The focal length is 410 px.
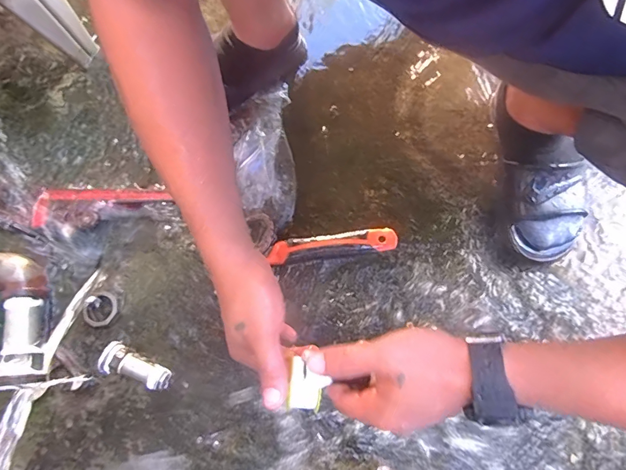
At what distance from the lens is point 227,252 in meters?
0.34

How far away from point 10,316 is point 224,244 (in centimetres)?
17.9

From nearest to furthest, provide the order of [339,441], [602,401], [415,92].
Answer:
[602,401]
[339,441]
[415,92]

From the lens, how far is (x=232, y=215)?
0.35 m

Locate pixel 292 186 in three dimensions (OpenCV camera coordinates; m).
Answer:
(-0.029, -0.068, 0.581)

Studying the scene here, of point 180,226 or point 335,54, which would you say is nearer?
point 180,226

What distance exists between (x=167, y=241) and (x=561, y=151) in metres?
0.53

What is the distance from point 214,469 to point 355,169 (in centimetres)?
43.5

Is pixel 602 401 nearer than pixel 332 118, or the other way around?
pixel 602 401

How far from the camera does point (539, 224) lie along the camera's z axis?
1.729ft

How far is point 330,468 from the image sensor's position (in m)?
0.50

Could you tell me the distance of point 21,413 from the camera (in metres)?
0.39

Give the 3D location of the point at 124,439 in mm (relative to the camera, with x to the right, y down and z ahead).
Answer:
(-235, 254, 507)

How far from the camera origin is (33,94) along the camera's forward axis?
0.63 m

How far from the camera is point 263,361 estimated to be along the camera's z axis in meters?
0.33

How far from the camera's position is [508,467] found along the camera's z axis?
0.49 m

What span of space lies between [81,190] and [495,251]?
0.58 m

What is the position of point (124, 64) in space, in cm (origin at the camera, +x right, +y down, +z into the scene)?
(-13.8, -12.5, 29.9)

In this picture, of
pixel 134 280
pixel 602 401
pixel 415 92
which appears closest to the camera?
pixel 602 401

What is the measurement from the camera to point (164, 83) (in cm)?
31.3

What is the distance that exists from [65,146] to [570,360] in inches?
26.64

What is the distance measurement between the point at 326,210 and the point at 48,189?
392 mm
